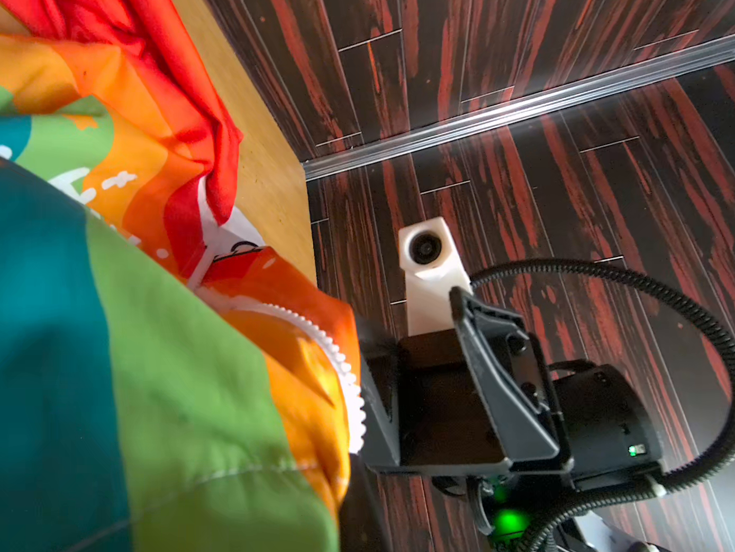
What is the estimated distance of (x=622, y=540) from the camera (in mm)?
290

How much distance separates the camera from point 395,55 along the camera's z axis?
25.43 inches

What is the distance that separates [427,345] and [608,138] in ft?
2.666

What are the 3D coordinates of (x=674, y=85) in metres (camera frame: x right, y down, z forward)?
(0.633, -0.376, 0.817)

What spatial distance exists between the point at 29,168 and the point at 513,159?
85.0 cm

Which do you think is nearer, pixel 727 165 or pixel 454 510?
pixel 454 510

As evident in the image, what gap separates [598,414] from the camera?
235 mm

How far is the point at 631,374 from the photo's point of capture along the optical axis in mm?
685

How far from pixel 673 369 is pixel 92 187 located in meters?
0.860

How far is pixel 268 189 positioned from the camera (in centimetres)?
57.2

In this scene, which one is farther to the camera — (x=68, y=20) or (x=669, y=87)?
(x=669, y=87)

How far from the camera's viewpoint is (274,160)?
2.100 feet

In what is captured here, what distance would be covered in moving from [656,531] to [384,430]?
72.2 centimetres

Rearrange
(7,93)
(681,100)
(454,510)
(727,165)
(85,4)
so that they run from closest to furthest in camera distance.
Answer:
(7,93), (85,4), (454,510), (727,165), (681,100)

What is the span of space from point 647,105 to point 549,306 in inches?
18.14

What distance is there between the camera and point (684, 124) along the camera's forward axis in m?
0.789

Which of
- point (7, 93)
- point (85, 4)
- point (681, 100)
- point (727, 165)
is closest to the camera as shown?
point (7, 93)

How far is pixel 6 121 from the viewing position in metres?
0.140

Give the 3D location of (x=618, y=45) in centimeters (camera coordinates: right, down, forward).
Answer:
(47.8, -41.7, 74.2)

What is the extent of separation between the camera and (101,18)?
8.44 inches

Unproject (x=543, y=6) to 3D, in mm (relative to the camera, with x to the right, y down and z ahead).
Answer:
(286, -418, 622)

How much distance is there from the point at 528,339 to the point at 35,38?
294 millimetres

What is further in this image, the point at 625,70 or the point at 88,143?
the point at 625,70
